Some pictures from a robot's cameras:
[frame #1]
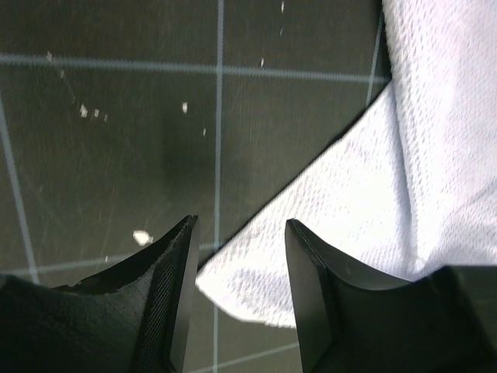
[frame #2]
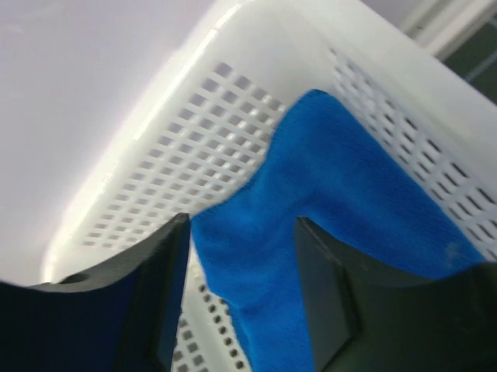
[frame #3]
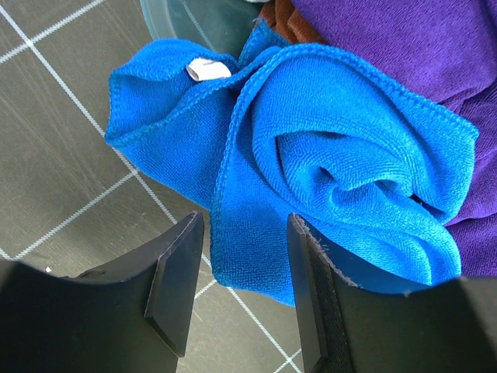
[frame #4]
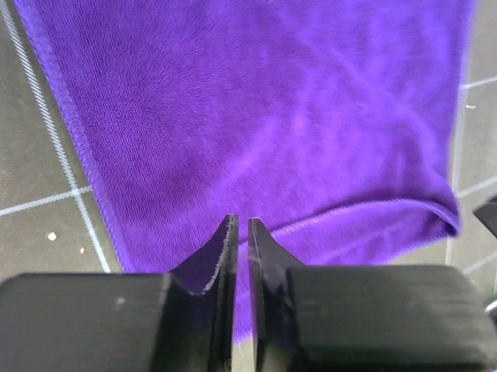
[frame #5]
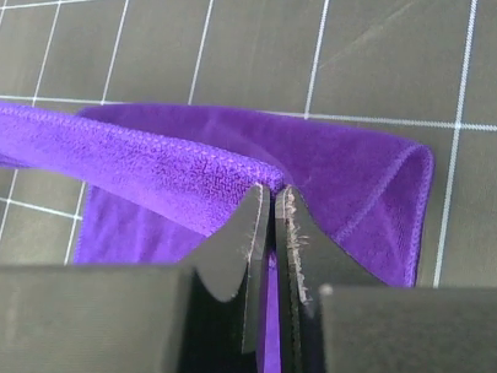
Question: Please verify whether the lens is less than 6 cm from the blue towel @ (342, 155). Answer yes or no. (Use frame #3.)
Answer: no

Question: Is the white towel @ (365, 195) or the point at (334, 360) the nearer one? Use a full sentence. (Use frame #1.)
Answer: Of the white towel @ (365, 195) and the point at (334, 360), nearest the camera position is the point at (334, 360).

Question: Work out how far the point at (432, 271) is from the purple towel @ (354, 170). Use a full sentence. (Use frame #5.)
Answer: Going straight from the point at (432, 271) to the purple towel @ (354, 170) covers 8.4 cm.

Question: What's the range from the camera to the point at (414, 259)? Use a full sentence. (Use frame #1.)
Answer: The estimated depth of the point at (414, 259) from the camera is 27.1 cm.

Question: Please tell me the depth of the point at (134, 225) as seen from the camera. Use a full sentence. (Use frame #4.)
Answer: The estimated depth of the point at (134, 225) from the camera is 17.7 cm.

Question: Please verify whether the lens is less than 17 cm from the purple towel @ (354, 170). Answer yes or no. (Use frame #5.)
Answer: no

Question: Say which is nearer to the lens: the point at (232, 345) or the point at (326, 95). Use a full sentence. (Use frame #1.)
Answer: Comparing the point at (232, 345) and the point at (326, 95), the smaller distance from the camera belongs to the point at (326, 95).

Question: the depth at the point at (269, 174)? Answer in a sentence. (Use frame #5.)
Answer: The distance between the camera and the point at (269, 174) comes out to 15.4 cm.

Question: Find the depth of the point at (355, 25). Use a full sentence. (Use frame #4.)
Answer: Along the camera's viewing axis, the point at (355, 25) is 20.7 cm out.

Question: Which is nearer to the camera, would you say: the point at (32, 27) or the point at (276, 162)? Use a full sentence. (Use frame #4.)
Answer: In the comparison between the point at (32, 27) and the point at (276, 162), the closer to the camera is the point at (32, 27).

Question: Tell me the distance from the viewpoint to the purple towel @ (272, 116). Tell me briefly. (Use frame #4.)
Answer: The purple towel @ (272, 116) is at a depth of 19.9 cm.

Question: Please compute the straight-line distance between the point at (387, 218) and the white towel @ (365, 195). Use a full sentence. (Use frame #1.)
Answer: Going straight from the point at (387, 218) to the white towel @ (365, 195) covers 3.7 cm.

